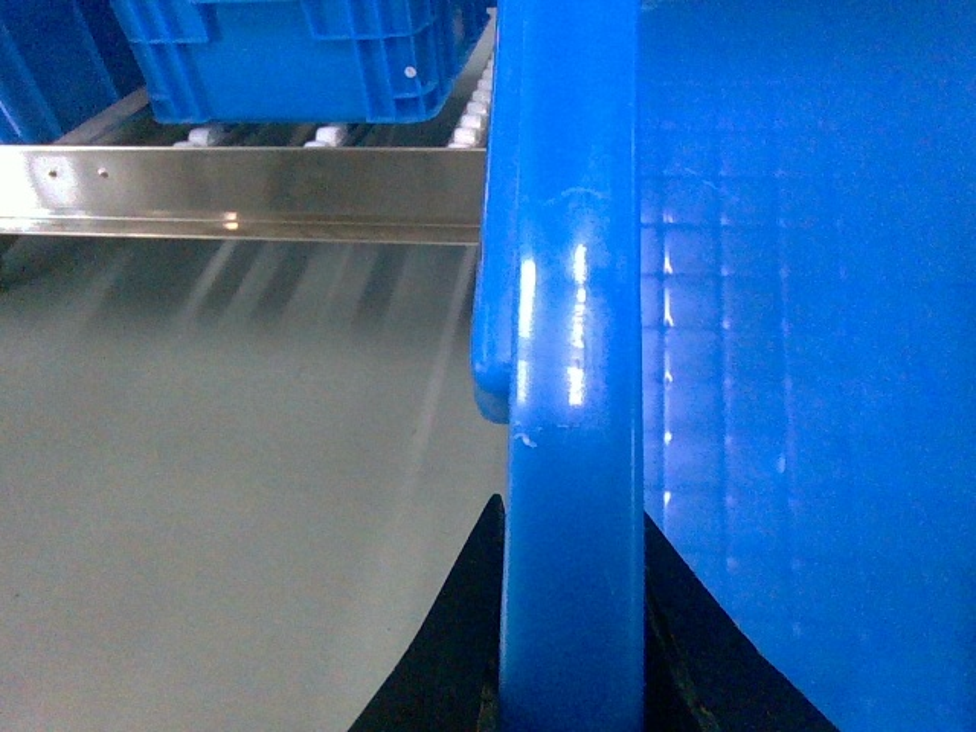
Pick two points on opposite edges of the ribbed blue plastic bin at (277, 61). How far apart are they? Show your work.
True size ~ 34.4 cm
Opposite edges: (139, 61), (464, 61)
Size in the image = 464 - 139 = 325 px
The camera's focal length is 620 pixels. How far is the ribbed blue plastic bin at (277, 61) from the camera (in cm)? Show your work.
Distance = focal length * true size / size in the image = 620 * 34.4 / 325 = 65.6 cm
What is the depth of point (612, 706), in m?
0.062
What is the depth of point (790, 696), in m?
0.062
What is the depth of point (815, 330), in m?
0.232
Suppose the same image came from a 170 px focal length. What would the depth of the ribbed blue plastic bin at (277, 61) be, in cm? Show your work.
Distance = focal length * true size / size in the image = 170 * 34.4 / 325 = 18.0 cm
